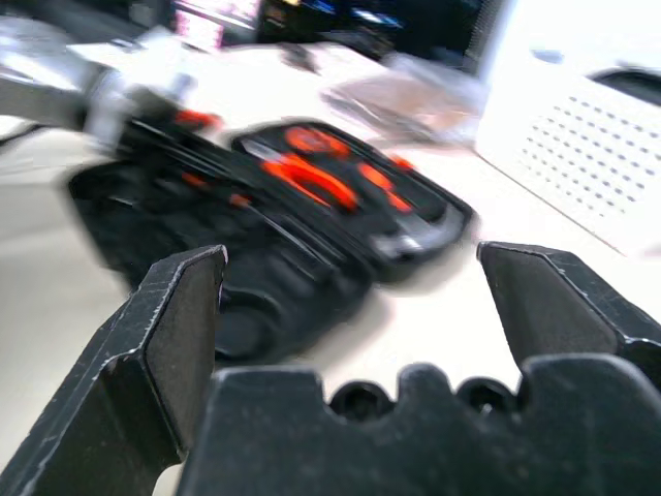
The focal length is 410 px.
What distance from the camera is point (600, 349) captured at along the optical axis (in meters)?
0.061

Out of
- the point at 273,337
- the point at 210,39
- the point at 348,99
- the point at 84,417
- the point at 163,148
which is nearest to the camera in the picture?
the point at 84,417

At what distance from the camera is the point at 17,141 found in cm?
35.0

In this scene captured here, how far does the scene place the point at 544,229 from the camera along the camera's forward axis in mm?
397

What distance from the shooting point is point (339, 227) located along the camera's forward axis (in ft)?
0.974

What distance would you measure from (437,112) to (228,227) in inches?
14.41

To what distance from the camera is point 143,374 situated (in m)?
0.059

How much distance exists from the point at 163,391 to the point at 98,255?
238mm

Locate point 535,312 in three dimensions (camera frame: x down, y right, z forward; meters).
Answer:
(0.013, 0.041, 0.079)

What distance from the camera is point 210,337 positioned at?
0.087 meters

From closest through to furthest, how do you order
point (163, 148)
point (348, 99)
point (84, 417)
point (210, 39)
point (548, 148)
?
point (84, 417) → point (163, 148) → point (548, 148) → point (348, 99) → point (210, 39)

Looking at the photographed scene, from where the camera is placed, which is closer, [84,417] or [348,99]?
[84,417]

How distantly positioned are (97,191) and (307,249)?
0.543 feet

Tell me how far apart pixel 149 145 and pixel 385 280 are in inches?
8.39

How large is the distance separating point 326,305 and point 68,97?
0.751 feet

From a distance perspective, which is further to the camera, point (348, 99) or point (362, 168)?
point (348, 99)

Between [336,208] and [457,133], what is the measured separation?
0.833 feet

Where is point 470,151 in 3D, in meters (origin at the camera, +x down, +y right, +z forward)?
(-0.118, 0.178, 0.497)

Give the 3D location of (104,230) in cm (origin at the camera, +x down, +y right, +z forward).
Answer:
(-1.2, -15.2, 27.9)

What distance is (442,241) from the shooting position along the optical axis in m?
0.340

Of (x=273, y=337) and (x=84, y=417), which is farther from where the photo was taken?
(x=273, y=337)

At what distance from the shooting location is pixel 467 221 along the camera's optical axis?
1.244ft

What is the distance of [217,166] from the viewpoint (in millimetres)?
324
